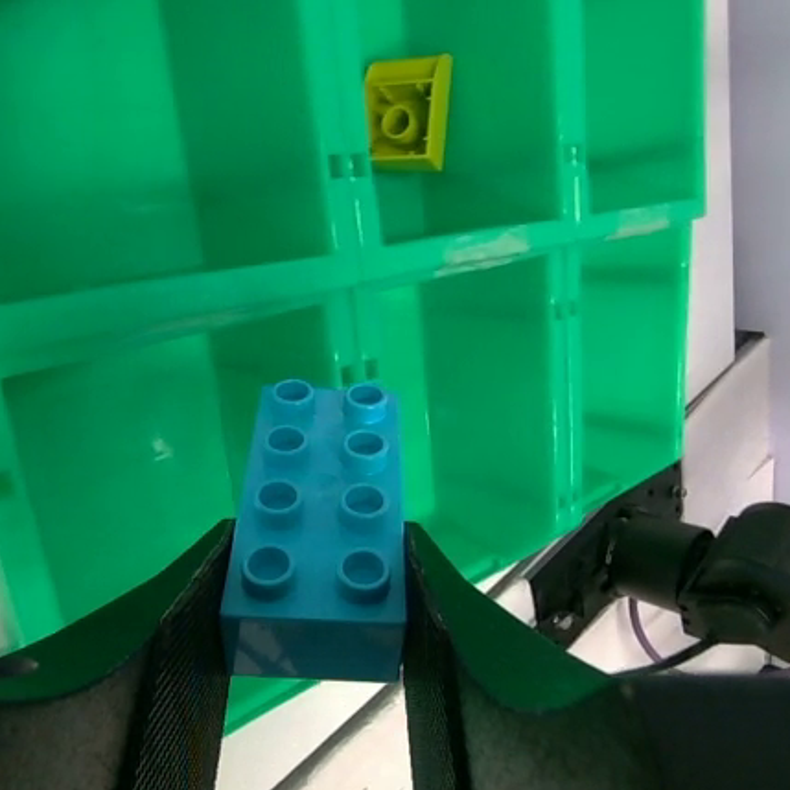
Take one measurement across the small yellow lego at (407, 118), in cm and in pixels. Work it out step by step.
Real size ≈ 4.6 cm
Endpoints: (407, 59), (407, 170)
Size in pixels = 170 - 59 = 111 px
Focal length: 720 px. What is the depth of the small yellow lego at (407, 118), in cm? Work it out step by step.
Depth = focal length * real size / size in pixels = 720 * 4.6 / 111 = 29.8 cm
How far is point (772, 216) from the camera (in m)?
0.607
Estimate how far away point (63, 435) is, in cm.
25.3
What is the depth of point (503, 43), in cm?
28.5
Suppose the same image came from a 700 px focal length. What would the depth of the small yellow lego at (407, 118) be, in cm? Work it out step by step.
Depth = focal length * real size / size in pixels = 700 * 4.6 / 111 = 29.0 cm
